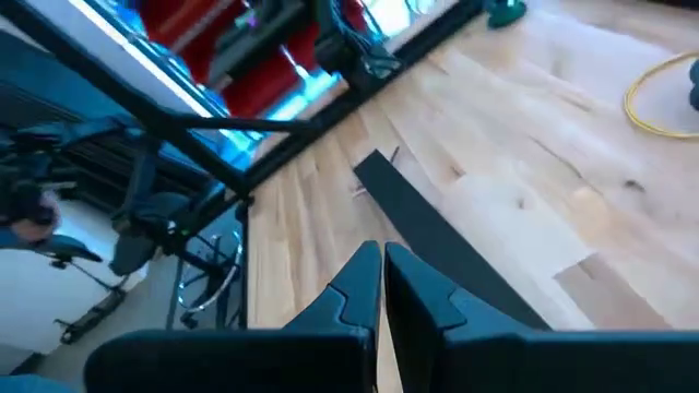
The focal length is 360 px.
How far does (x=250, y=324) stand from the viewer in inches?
21.81

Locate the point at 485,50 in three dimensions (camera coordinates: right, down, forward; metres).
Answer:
(0.239, -0.260, 0.620)

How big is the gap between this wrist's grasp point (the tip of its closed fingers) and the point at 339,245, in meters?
0.436

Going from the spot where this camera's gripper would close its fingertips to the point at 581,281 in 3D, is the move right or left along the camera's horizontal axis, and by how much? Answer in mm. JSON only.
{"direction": "right", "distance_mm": 202}

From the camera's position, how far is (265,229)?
2.276 feet

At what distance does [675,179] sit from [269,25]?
3.383 feet

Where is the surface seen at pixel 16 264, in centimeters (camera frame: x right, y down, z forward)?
(-247.2, 49.3, 259.6)

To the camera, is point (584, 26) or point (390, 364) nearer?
point (390, 364)

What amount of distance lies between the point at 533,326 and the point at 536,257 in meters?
0.077

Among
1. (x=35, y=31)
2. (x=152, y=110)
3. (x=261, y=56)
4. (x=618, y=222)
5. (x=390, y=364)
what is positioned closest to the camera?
(x=618, y=222)

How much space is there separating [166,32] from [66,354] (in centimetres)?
280.4

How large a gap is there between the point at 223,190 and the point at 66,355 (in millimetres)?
3274

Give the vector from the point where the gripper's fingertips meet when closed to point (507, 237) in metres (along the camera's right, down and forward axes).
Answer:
(0.163, 0.025, 0.279)

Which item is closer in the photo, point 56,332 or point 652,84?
point 652,84

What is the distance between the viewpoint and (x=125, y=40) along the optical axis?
236.3 centimetres

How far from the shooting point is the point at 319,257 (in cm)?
55.3

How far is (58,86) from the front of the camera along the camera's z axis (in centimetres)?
244.6

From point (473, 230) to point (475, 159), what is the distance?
4.49 inches

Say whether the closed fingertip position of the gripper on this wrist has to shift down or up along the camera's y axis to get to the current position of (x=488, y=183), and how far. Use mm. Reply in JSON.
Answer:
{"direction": "up", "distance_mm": 37}

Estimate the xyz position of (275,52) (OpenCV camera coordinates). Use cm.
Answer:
(-22.7, -44.4, 107.5)

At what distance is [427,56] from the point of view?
72.9 cm

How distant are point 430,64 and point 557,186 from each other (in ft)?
1.327

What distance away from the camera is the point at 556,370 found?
3.5 cm

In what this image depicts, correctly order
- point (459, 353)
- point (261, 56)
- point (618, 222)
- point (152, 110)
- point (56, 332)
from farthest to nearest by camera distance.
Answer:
point (56, 332), point (261, 56), point (152, 110), point (618, 222), point (459, 353)

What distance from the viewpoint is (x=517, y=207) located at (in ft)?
1.323

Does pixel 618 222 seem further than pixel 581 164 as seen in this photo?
No

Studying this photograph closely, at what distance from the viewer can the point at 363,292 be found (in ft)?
0.233
